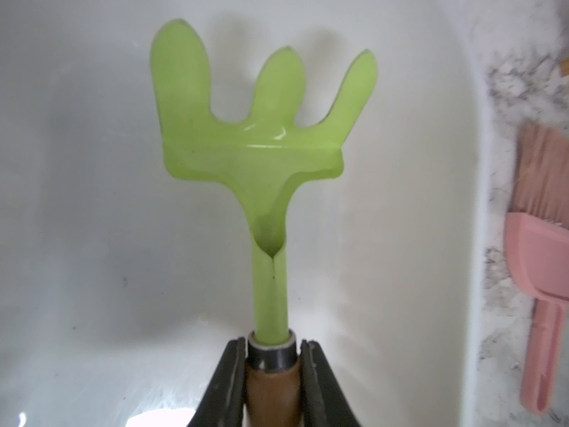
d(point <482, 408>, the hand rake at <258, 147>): 23.1 cm.
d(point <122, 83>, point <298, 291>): 12.2 cm.
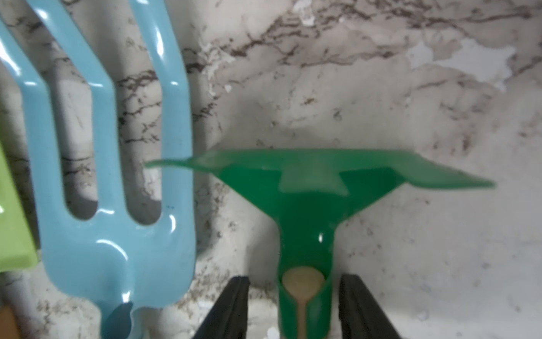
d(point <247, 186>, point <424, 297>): 7.9 cm.
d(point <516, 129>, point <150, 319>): 15.6 cm.
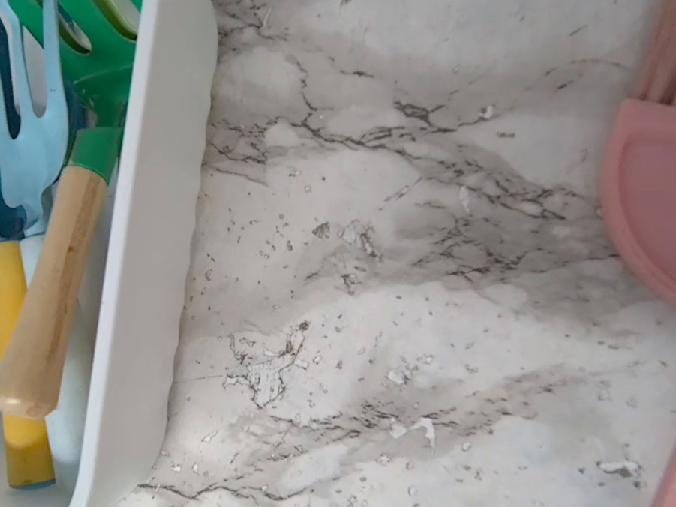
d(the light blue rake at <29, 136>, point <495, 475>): 21.6 cm.
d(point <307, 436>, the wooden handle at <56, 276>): 11.0 cm.
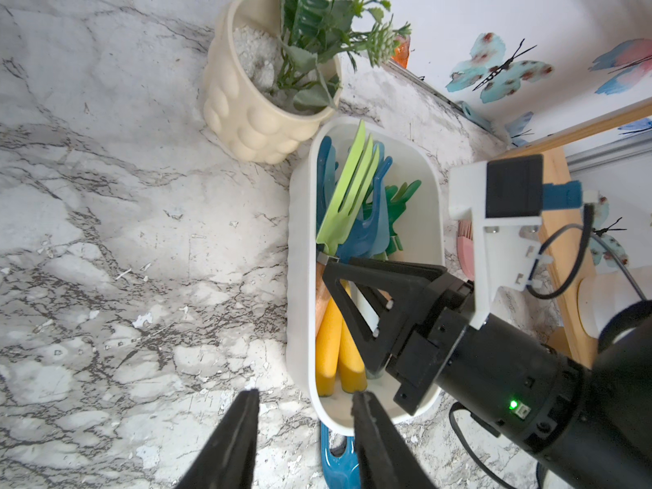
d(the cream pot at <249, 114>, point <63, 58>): 13.6 cm.
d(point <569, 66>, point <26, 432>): 71.8 cm.
